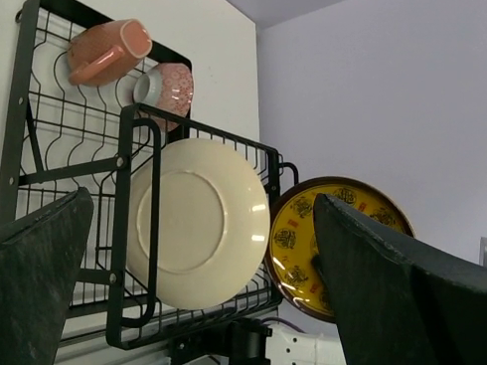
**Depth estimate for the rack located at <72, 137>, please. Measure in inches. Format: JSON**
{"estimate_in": 21.8}

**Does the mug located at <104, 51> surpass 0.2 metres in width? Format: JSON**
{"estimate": false}

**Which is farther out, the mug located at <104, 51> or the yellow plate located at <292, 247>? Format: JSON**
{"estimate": "mug"}

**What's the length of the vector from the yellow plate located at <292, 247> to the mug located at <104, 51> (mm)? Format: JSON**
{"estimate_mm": 339}

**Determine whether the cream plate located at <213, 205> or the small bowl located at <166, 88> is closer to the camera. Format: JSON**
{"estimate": "cream plate"}

